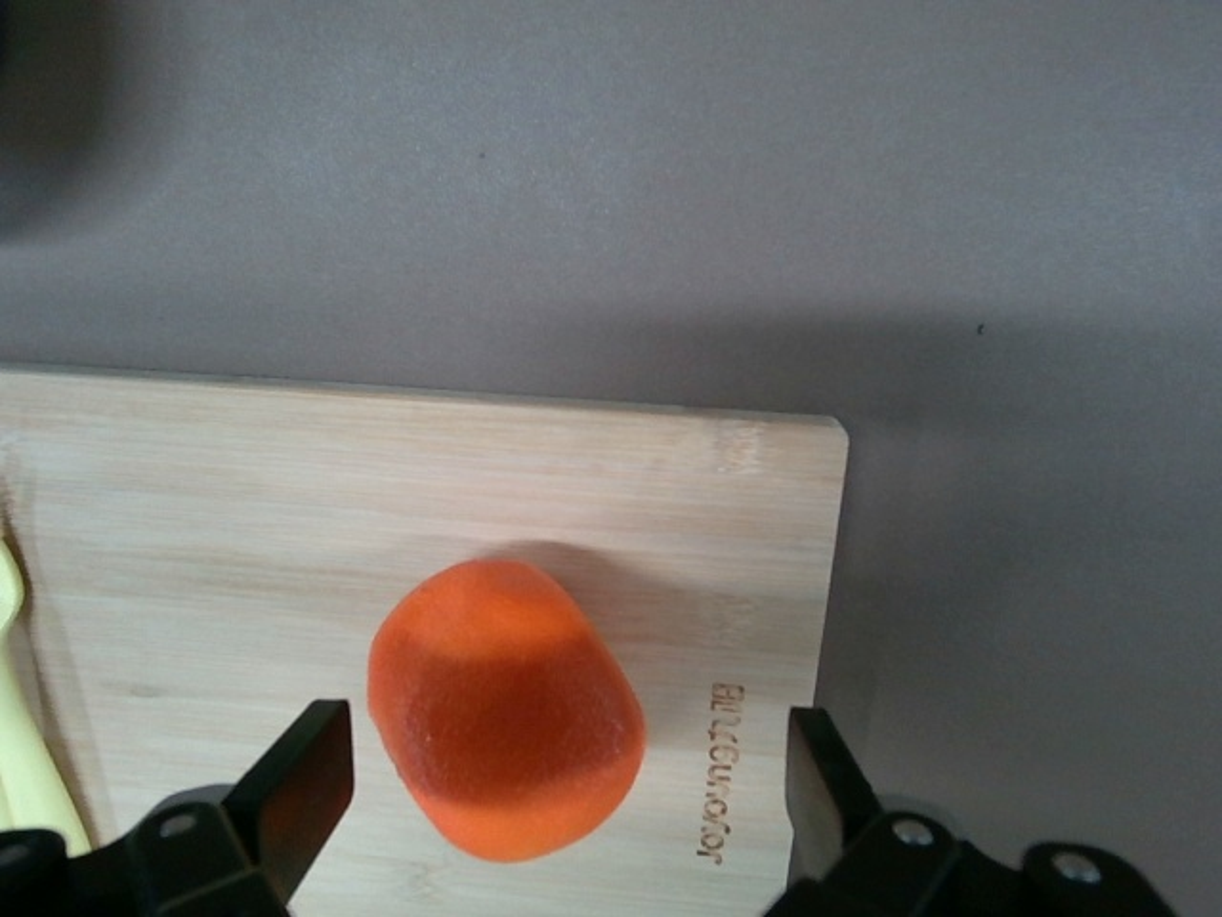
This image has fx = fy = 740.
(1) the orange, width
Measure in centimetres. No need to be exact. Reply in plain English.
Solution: The orange has a width of 6 cm.
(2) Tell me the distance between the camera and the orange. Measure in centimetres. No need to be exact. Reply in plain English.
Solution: The camera sees the orange at a depth of 17 cm.
